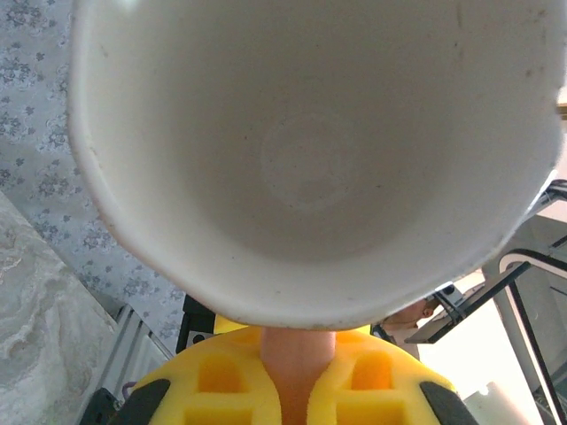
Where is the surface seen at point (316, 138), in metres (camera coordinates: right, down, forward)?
(0.010, -0.026, 0.121)

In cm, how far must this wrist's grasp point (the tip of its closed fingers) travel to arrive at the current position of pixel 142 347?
62.8

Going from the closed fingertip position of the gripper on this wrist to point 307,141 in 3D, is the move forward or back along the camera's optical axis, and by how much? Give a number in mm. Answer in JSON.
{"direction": "forward", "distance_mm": 28}

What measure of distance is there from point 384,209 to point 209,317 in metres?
0.128

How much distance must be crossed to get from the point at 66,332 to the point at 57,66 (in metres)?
0.413

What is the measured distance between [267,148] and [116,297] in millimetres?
654

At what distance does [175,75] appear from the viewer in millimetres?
84

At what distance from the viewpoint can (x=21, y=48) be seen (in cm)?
53.7

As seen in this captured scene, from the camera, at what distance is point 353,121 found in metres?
0.110

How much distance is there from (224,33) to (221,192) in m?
0.041

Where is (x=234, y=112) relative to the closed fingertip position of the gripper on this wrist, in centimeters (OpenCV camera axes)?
(-1.7, -6.5, 1.1)

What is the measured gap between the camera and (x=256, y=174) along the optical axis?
117mm

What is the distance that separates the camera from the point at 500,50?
0.217ft

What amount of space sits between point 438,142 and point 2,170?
705 millimetres

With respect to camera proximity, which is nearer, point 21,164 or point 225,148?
point 225,148

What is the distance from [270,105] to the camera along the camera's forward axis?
0.111m

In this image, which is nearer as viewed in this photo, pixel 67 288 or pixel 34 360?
pixel 34 360

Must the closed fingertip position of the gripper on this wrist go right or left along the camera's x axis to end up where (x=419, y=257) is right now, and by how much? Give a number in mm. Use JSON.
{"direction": "right", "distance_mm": 24}

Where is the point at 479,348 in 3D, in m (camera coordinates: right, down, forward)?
(1.817, 1.281, 3.257)

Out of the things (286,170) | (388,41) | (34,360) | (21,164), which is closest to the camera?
(388,41)

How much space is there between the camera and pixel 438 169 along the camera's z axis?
81 millimetres

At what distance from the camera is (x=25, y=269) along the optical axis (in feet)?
1.526

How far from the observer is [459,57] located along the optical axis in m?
0.074

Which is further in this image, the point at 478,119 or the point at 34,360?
the point at 34,360

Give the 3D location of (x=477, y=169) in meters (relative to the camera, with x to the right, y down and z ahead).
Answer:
(0.038, -0.009, 0.069)

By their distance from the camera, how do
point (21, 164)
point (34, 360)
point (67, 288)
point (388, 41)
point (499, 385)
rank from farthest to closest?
point (499, 385) > point (21, 164) > point (67, 288) > point (34, 360) > point (388, 41)

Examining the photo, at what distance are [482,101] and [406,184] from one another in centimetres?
2.7
